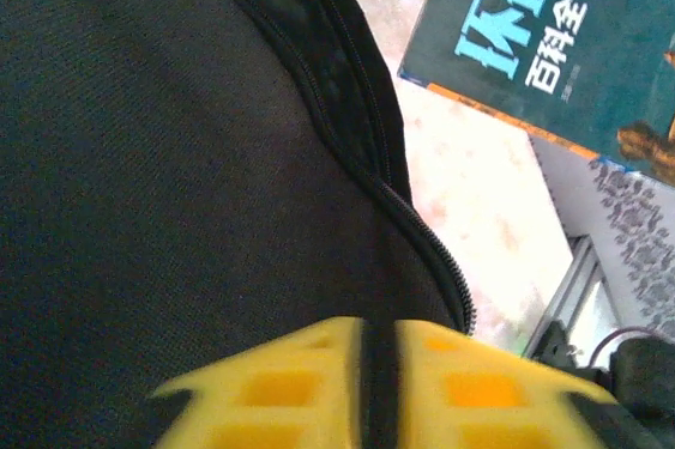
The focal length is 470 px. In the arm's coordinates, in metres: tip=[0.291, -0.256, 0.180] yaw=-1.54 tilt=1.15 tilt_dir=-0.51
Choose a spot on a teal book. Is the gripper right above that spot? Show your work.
Teal book: at (595, 11)
Where the gripper would land: (72, 363)
Gap right in the picture ≈ 0.081 m
Gap up in the picture ≈ 0.125 m
Picture right, in the arm's axes = (cos(yaw), sin(yaw)) = (cos(-1.54), sin(-1.54)) = (0.031, -1.000)
Picture up, in the arm's axes = (-sin(yaw), cos(yaw)) = (1.000, 0.031)
Move = gap right * picture right + gap up * picture up = 0.081 * (0.031, -1.000) + 0.125 * (1.000, 0.031) = (0.128, -0.077) m
Goal = tip + move = (0.291, -0.256) + (0.128, -0.077) = (0.419, -0.333) m
Distance to move = sqrt(0.128^2 + (-0.077)^2) = 0.149 m
Lined up (within 0.02 m)? 0.149 >= 0.02, so no
